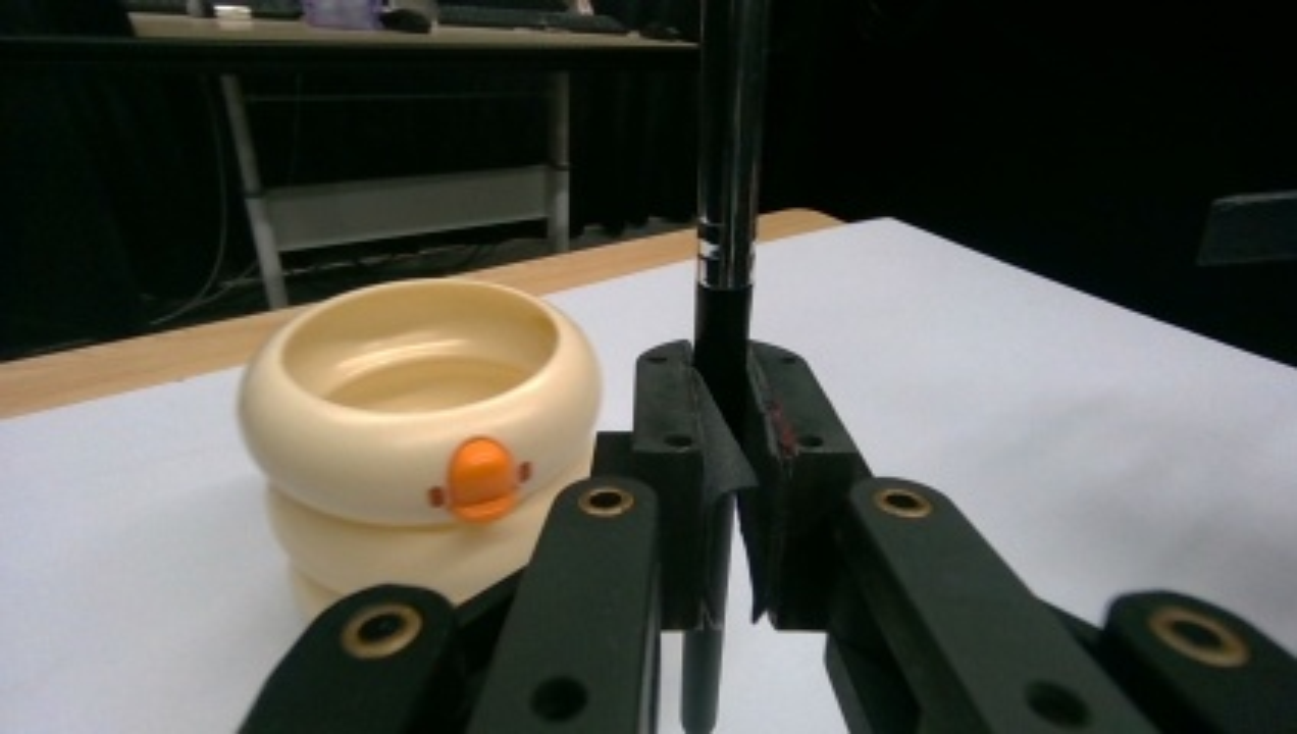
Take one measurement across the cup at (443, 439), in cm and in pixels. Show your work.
Real size ≈ 9.0 cm
Endpoints: (252, 455), (594, 427)
Apparent size = √((594 − 252)² + (455 − 427)²) = 343 px
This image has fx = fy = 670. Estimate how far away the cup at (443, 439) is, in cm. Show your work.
Distance = focal length × real size ÷ apparent size = 670 × 9.0 ÷ 343 = 17.6 cm
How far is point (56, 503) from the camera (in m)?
0.259
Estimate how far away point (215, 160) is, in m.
1.386
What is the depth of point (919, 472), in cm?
32.0
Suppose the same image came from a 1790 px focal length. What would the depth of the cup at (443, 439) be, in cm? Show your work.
Distance = focal length × real size ÷ apparent size = 1790 × 9.0 ÷ 343 = 47.0 cm
